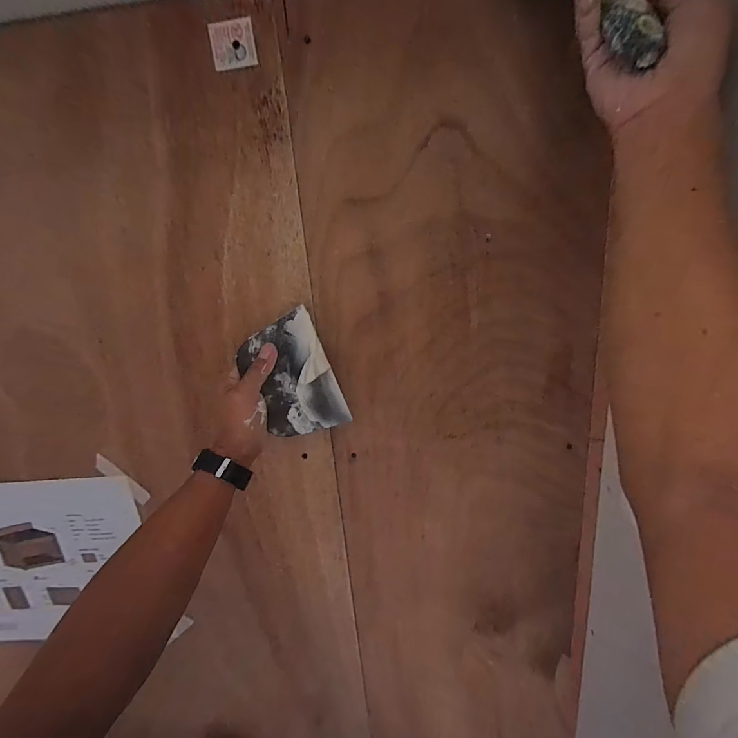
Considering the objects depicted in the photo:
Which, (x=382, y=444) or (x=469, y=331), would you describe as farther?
(x=382, y=444)

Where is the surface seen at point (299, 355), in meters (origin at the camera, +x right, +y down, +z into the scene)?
(-0.081, -0.016, 0.437)

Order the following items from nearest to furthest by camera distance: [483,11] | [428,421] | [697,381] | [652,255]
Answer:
[697,381] < [652,255] < [483,11] < [428,421]

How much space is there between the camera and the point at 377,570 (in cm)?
56.6

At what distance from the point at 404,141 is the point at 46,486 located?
2.277ft

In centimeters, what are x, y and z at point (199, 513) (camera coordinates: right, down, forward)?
(-17.2, 14.6, 37.6)

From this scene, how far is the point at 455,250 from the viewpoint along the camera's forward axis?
1.399 ft

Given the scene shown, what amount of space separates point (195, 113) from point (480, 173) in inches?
12.53

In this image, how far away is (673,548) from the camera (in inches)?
7.51

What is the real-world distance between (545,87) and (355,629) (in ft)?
2.507

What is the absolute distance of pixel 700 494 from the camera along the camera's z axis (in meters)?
0.194

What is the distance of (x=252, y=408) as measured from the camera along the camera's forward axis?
40.2 cm

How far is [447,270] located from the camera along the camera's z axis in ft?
1.423

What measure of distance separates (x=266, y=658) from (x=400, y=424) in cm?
52.0

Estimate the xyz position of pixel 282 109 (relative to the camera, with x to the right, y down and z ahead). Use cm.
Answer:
(-9.2, -27.6, 39.6)

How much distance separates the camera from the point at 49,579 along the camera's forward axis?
1.991 feet

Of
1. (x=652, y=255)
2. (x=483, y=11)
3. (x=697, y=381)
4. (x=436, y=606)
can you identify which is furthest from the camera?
(x=436, y=606)

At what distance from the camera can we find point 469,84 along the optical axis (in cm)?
37.7

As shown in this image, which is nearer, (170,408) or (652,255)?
(652,255)

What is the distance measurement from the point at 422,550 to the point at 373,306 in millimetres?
364

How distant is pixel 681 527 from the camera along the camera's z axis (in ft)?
0.631

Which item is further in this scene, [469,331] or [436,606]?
[436,606]

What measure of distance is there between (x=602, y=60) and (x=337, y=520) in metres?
0.574
